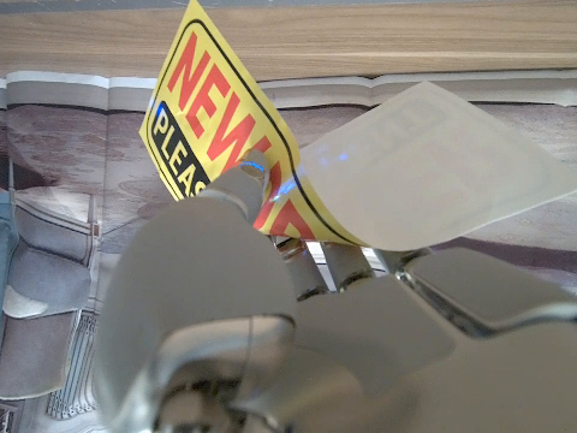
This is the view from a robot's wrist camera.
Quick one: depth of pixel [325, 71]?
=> approximately 41.7 cm
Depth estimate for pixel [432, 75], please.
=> approximately 40.6 cm
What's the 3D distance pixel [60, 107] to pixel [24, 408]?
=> approximately 54.1 cm
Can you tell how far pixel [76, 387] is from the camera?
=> approximately 44.2 cm
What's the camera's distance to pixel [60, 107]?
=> approximately 46.4 cm
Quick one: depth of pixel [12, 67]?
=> approximately 45.6 cm
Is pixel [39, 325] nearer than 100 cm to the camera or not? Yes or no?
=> yes
